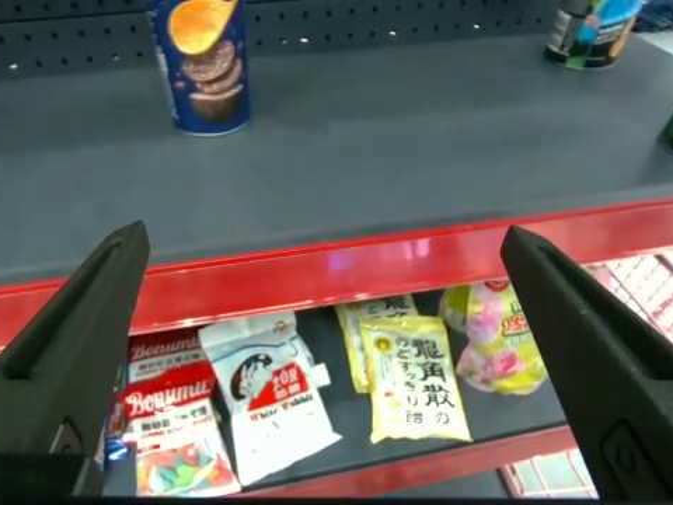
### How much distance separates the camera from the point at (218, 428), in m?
0.587

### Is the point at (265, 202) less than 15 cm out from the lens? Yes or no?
no

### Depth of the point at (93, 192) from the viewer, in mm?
307

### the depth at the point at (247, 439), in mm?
583

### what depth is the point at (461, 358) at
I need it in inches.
26.9

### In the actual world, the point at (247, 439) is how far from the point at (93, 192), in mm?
401

